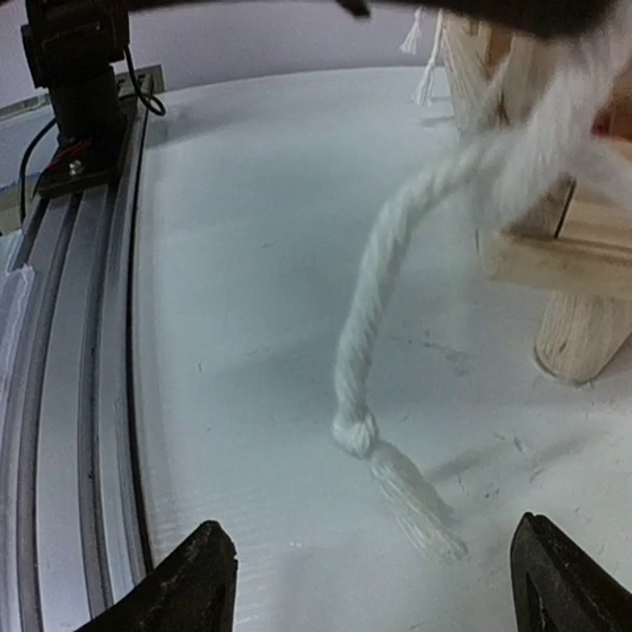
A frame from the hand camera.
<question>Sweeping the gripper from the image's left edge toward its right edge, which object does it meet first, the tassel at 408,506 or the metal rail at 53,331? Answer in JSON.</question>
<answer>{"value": "the metal rail"}</answer>
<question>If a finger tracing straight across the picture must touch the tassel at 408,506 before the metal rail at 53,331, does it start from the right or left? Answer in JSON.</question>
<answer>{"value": "right"}</answer>
